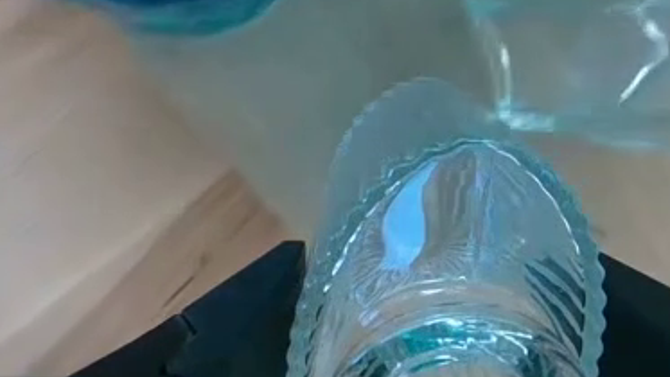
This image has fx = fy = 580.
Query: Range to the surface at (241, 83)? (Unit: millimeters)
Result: 140 mm.
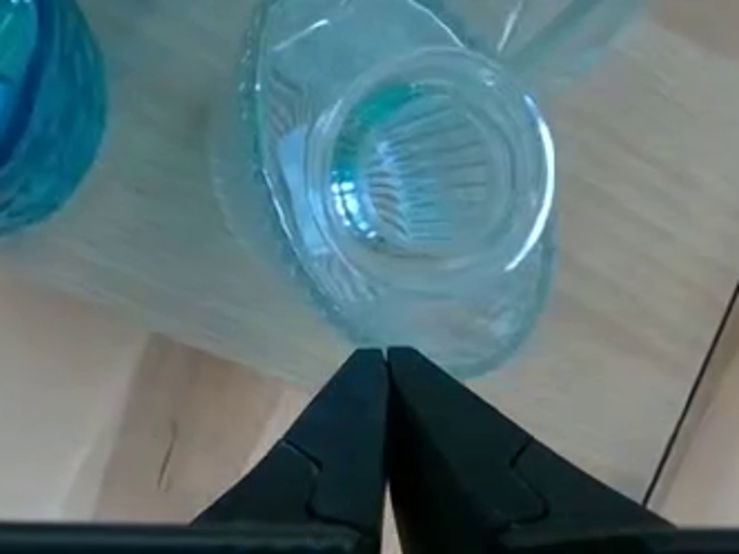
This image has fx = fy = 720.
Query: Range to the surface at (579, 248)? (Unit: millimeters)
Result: 194 mm.
